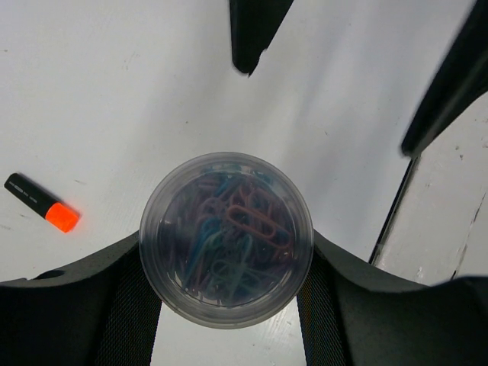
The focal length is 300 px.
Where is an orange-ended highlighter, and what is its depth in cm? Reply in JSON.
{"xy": [56, 213], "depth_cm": 37.4}
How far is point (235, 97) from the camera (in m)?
0.383
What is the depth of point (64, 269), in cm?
8.2
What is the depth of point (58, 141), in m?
0.392
